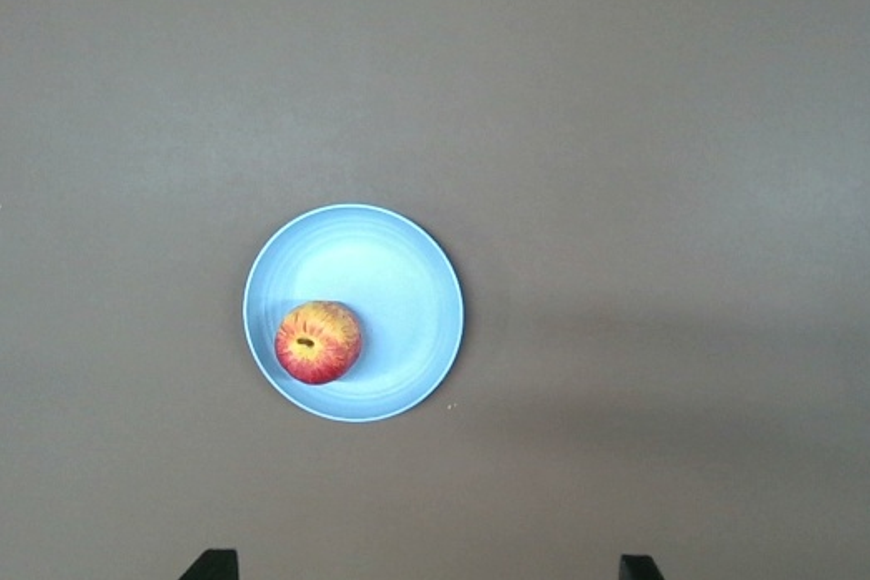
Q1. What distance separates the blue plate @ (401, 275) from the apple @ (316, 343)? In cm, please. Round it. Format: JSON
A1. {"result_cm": 10}

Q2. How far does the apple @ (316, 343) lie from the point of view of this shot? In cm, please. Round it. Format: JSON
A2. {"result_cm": 55}

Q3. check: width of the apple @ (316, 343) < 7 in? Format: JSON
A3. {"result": true}

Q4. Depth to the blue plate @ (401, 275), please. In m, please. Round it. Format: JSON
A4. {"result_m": 0.60}

